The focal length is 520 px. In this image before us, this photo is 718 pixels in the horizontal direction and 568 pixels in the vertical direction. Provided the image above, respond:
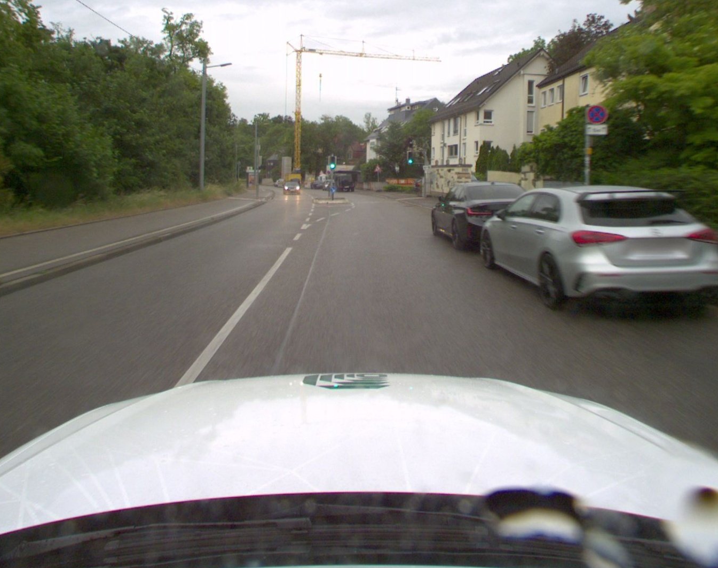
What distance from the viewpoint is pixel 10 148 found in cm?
1480

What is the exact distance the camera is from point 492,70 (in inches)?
2152

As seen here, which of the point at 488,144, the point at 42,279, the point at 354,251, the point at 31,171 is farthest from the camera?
the point at 488,144

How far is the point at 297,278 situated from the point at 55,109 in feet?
44.2

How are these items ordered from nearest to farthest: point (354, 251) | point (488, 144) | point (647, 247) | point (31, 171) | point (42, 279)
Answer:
point (647, 247)
point (42, 279)
point (354, 251)
point (31, 171)
point (488, 144)

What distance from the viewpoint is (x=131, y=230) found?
14142 millimetres

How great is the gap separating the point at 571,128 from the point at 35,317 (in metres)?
14.9

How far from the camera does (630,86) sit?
516 inches

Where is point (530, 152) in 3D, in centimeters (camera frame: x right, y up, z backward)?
(672, 509, -1993)

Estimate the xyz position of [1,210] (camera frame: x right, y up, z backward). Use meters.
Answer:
(-8.81, 1.76, -12.33)

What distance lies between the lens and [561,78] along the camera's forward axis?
32215mm

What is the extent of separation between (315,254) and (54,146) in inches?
454

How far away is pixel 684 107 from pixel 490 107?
116 ft

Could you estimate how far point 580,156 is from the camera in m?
15.5

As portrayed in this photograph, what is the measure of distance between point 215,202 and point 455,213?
2138cm

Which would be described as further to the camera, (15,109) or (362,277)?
(15,109)

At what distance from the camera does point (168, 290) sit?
726cm

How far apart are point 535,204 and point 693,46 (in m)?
9.73

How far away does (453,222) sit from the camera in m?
10.4

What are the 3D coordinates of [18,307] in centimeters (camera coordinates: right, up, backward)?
(-413, -27, -631)

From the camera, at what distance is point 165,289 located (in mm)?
7317

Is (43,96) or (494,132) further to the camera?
(494,132)

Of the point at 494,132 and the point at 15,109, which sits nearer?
the point at 15,109
